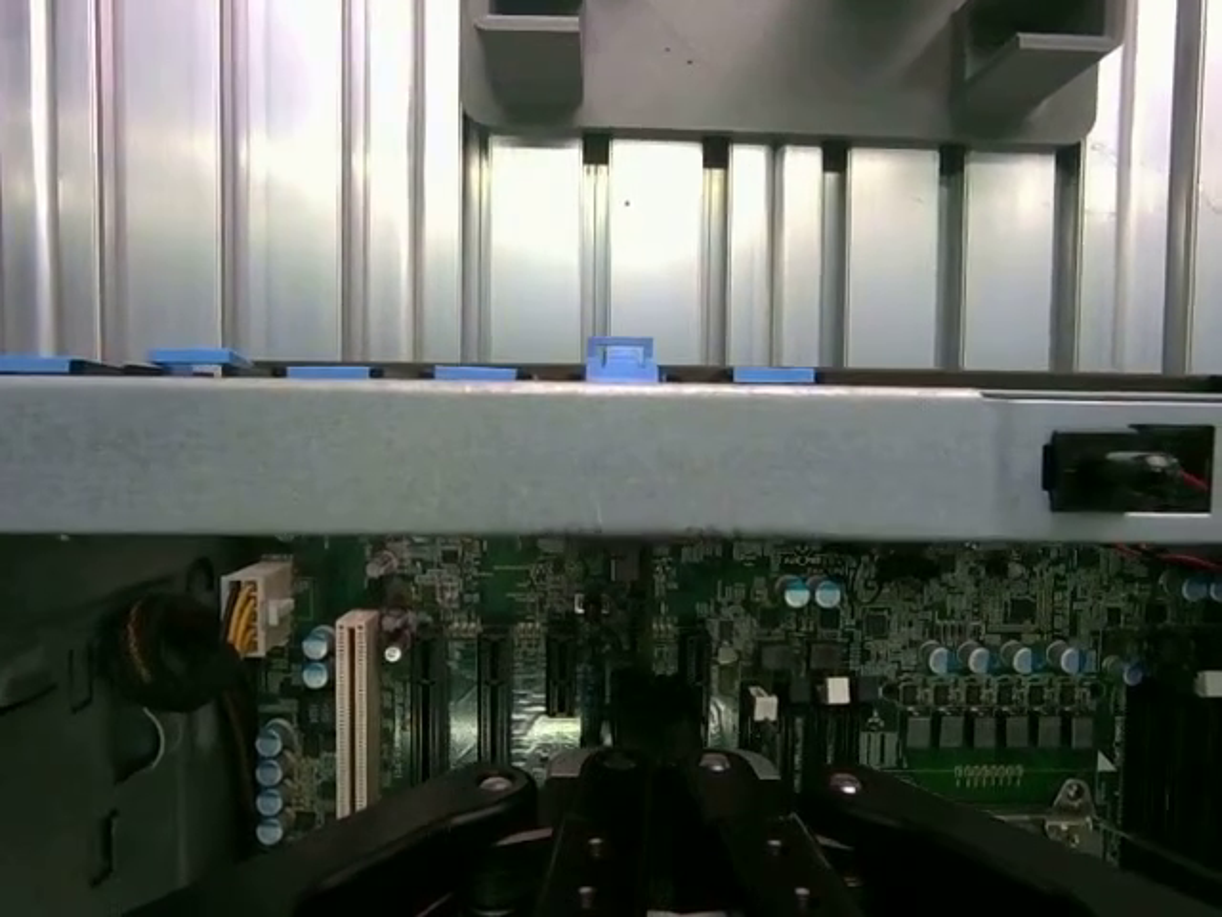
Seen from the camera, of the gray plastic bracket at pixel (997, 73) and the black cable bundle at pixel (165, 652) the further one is the gray plastic bracket.
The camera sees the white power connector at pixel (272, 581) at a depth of 215mm.
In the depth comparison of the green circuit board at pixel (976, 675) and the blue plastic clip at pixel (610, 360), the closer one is the blue plastic clip.
